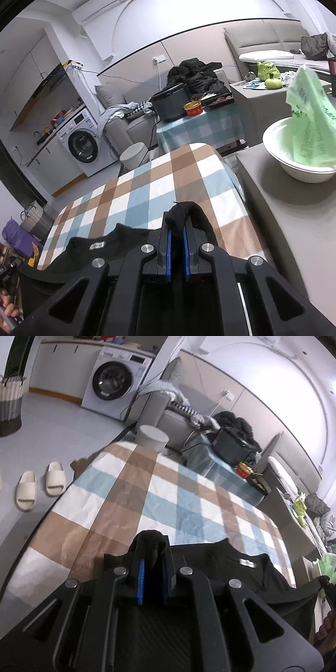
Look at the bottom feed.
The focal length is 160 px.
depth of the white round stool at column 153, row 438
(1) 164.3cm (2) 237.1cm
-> 1
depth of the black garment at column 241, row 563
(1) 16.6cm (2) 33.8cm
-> 2
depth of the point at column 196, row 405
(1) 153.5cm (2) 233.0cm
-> 2
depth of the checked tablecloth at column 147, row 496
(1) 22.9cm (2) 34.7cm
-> 2
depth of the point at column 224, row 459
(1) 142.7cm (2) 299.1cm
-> 1
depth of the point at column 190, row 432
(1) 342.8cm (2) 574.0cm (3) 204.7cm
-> 3
